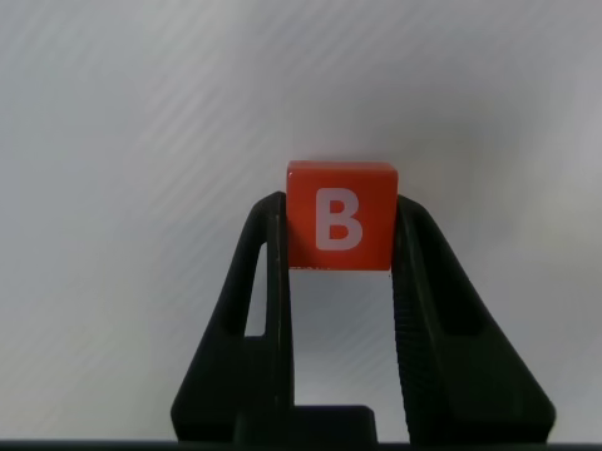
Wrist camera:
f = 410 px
Point column 63, row 378 and point column 483, row 281: distance? Give it in cm.

Around 17.4 centimeters, point to point.

Looking at this photo, is point column 483, row 281 farther from the camera than point column 269, row 102? Write 1 for yes and 0 for no.

1

Tell me the distance between the camera and point column 102, row 68. Give it in cm.

The depth is 12.8 centimeters.

At what distance from the camera does point column 587, row 40 appear? Give it in cm.

12.8 centimeters from the camera.

Compute the depth of point column 102, row 252 in camera coordinates. Give it in cm.

Roughly 14.8 centimeters.

From the camera's point of view, which is nearer: point column 63, row 378 or point column 172, row 140?

I'd say point column 172, row 140.

